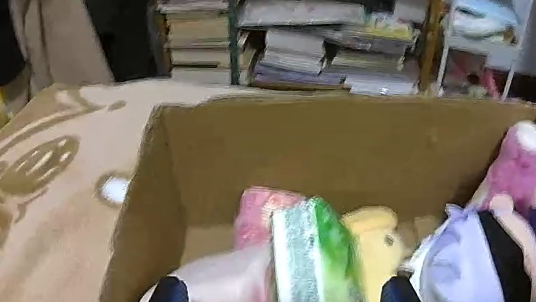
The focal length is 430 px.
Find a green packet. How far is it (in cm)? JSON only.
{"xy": [319, 291], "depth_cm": 16.4}
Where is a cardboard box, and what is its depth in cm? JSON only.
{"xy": [407, 154], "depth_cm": 26.4}
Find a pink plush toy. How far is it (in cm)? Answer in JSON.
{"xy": [517, 185], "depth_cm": 21.1}
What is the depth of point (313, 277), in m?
0.168
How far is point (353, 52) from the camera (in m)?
1.037
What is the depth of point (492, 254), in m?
0.177
